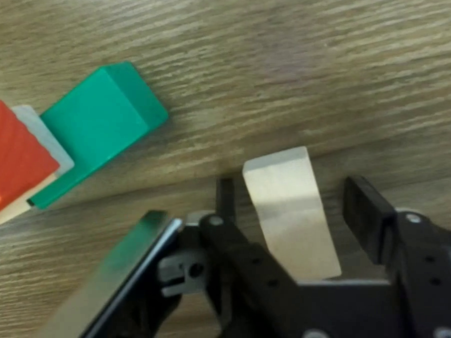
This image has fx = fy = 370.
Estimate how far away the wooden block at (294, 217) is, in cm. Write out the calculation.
Physical size ≈ 2.8 cm
Opposite edges: (260, 227), (323, 209)
Apparent size = sqrt((323 - 260)^2 + (227 - 209)^2) = 66 px
Distance from the camera = focal length * physical size / apparent size = 370 * 2.8 / 66 = 15.7 cm
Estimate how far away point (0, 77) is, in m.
0.17
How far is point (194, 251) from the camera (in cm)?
11.3
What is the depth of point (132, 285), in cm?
9.1
